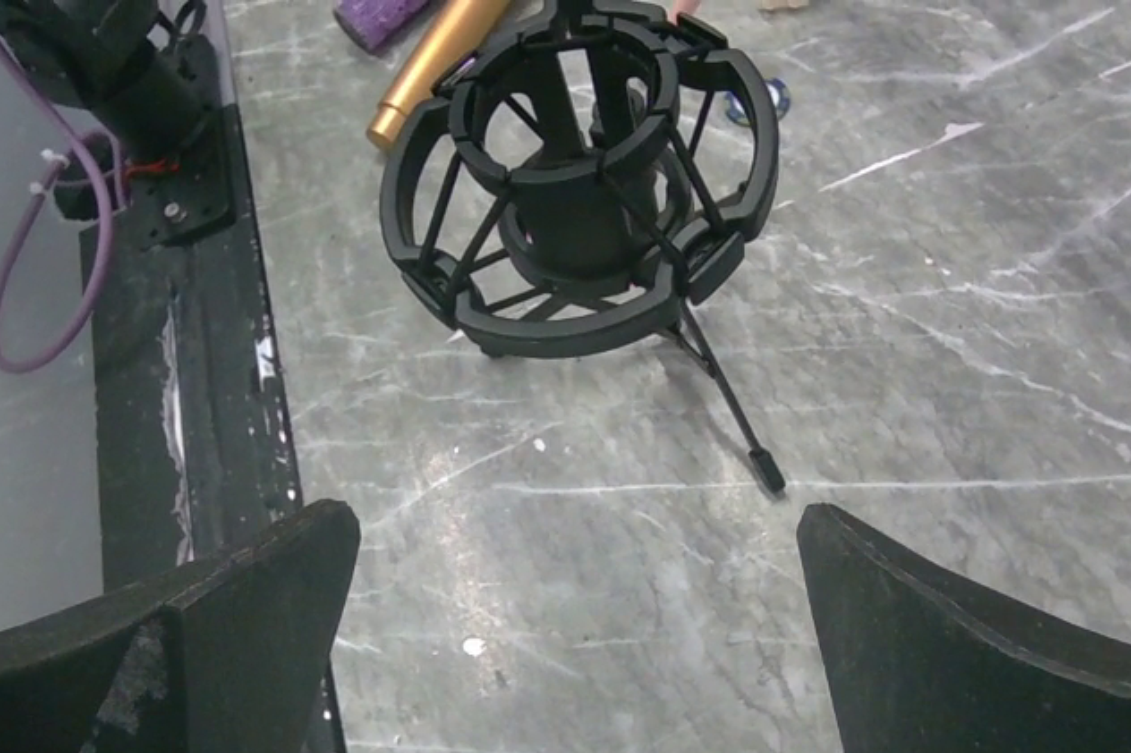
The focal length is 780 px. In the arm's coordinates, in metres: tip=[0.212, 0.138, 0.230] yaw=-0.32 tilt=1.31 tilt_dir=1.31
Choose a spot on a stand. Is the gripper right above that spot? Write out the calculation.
Stand: pixel (621, 251)
Where the gripper would land: (687, 673)
Offset right in the image ≈ 0.008 m (measured parallel to the ground, though from here the point appears left of the landing spot)
Offset up in the image ≈ 0.068 m
Image right, in the arm's axes = (cos(yaw), sin(yaw)) = (cos(-0.32), sin(-0.32)) = (0.949, -0.315)
Image up, in the arm's axes = (-sin(yaw), cos(yaw)) = (0.315, 0.949)
Move = offset right × image right + offset up × image up = 0.008 × (0.949, -0.315) + 0.068 × (0.315, 0.949) = (0.029, 0.062) m
Goal = tip + move = (0.212, 0.138) + (0.029, 0.062) = (0.241, 0.200) m
Distance to move = √(0.029² + 0.062²) = 0.068 m
Lined up (within 0.02 m)? 0.068 ≥ 0.02, so no
